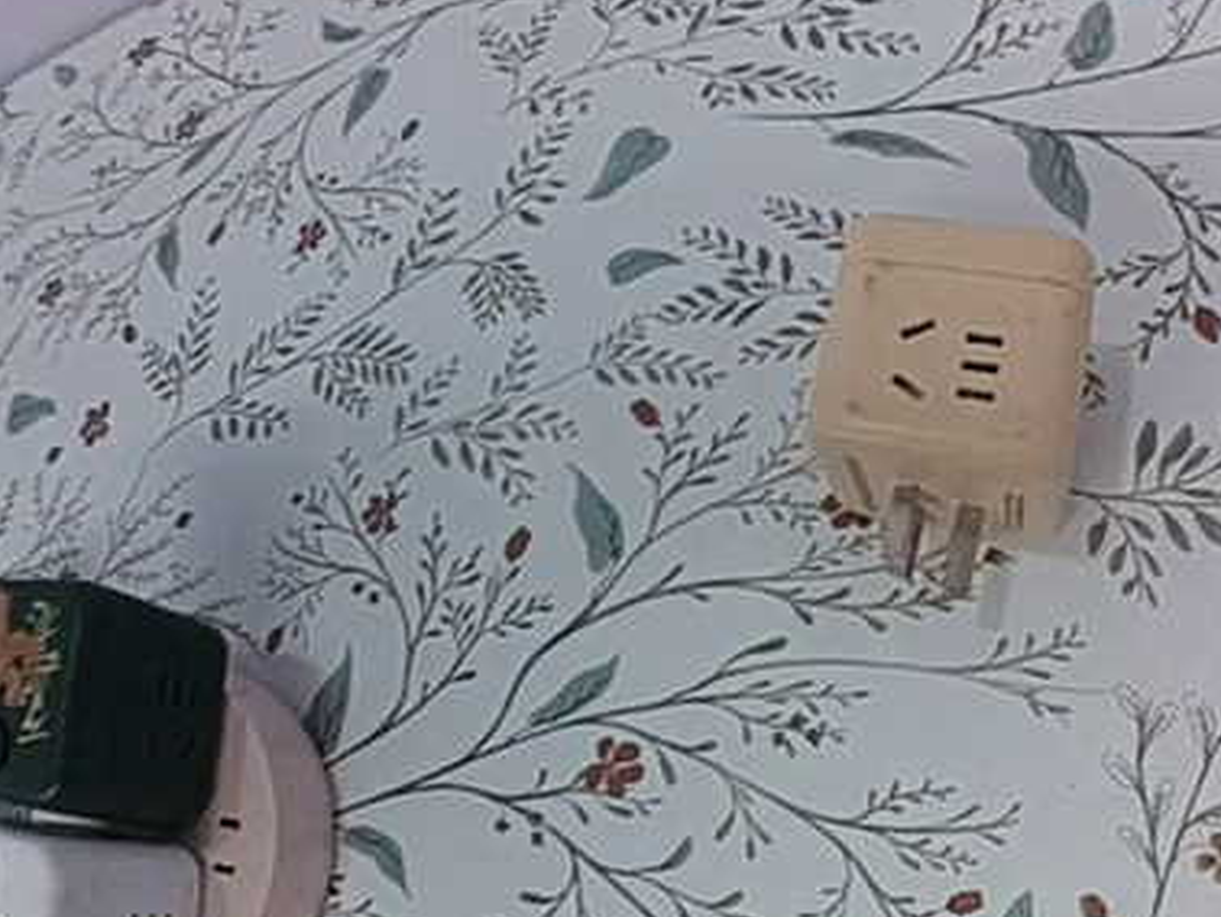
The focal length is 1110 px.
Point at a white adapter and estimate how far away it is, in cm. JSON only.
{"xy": [960, 325], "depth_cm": 22.1}
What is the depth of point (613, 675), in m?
0.287
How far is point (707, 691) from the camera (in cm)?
27.9
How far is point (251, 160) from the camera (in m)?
0.378
